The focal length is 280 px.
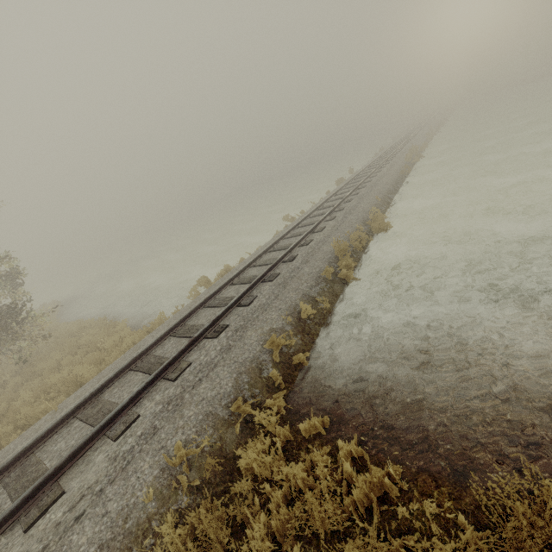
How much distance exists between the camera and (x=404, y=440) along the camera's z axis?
3844 mm

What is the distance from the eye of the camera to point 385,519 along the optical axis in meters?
3.14

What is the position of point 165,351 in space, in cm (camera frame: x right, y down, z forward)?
(-297, 202, 740)

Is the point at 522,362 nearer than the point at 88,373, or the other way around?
the point at 522,362

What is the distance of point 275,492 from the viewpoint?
3.84 m

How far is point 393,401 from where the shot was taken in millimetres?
4445

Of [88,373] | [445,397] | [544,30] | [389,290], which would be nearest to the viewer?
[445,397]

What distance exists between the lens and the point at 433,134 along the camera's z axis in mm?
32875

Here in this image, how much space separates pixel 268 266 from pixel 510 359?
7.48 m

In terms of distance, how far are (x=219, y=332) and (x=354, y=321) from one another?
11.2ft

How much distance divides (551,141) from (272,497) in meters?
22.2

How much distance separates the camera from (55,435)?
581 centimetres

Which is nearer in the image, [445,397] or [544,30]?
[445,397]

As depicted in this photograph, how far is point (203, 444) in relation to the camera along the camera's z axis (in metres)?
4.30

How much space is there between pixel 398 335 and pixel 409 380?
1.26 m

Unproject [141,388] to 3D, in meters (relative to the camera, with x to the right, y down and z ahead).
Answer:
(-2.84, 2.36, 5.80)

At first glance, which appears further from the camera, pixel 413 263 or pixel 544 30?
pixel 544 30

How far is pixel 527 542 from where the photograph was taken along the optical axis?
7.97 feet

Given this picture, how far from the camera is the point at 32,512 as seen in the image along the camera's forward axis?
4160 mm

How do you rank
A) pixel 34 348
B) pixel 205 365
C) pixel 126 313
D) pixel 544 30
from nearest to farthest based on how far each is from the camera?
pixel 205 365, pixel 34 348, pixel 126 313, pixel 544 30

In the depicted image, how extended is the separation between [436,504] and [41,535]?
5.25 meters

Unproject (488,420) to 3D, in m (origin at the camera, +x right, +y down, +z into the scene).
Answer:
(2.84, 1.93, 3.69)
